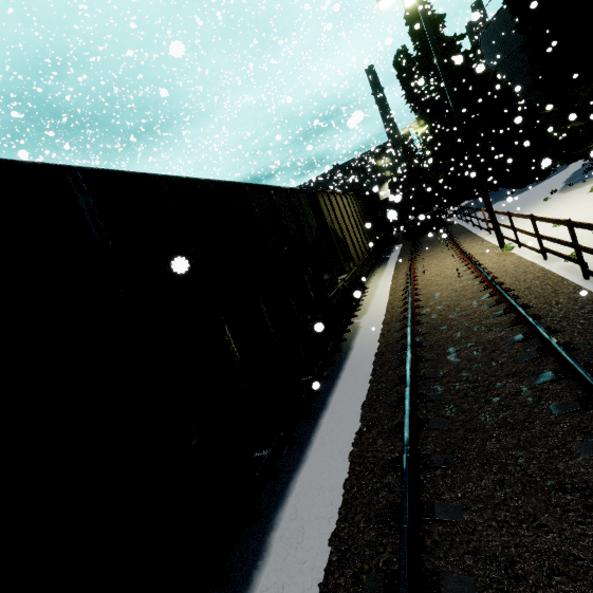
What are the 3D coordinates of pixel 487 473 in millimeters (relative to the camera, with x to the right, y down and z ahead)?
(1965, 1812, 3640)

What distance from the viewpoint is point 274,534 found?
3.85m

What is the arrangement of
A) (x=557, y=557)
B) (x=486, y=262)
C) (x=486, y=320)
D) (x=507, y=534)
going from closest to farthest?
1. (x=557, y=557)
2. (x=507, y=534)
3. (x=486, y=320)
4. (x=486, y=262)

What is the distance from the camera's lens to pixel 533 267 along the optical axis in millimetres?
9569

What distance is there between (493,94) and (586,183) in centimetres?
1069

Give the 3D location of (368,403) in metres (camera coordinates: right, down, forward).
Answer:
(1.24, 1.84, 5.99)

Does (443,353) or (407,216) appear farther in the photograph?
(407,216)

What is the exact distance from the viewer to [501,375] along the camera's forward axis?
5177mm

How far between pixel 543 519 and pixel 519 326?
13.8ft

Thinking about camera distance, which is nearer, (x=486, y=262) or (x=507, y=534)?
(x=507, y=534)

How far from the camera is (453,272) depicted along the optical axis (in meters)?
12.1

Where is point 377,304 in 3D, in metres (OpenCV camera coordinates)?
(2.83, 0.28, 11.97)

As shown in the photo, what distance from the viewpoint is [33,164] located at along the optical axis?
8.52ft

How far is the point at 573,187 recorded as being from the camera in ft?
53.7

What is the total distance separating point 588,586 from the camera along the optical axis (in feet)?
8.10

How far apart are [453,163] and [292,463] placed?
33.4 metres

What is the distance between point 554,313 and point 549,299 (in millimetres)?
843

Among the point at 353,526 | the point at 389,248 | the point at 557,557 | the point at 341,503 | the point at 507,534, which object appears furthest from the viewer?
the point at 389,248

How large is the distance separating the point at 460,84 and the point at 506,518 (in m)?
30.4

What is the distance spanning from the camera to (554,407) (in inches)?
164

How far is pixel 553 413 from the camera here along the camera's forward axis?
13.4ft

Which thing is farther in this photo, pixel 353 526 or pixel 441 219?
pixel 441 219

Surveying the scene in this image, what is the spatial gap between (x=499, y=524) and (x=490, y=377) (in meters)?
2.54
